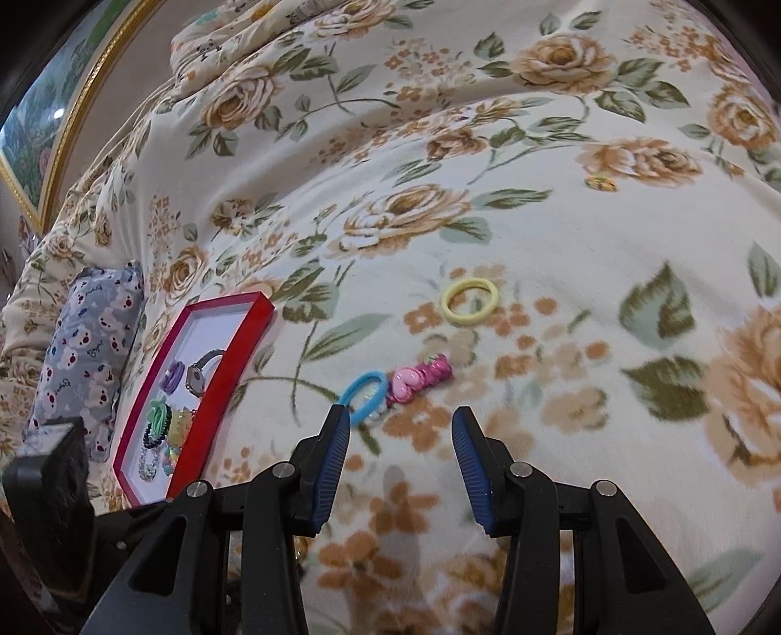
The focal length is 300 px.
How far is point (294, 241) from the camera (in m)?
0.39
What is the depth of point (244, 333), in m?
0.28
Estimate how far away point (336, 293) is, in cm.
27.9
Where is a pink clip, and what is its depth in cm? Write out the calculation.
Pixel: (408, 380)
Edges: (387, 395), (446, 359)
Apparent size = √((446 − 387)² + (395 − 359)²) = 69 px
Real size ≈ 4.2 cm
Depth = focal length × real size / apparent size = 300 × 4.2 / 69 = 18.3 cm
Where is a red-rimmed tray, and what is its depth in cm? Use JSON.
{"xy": [194, 336], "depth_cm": 38.0}
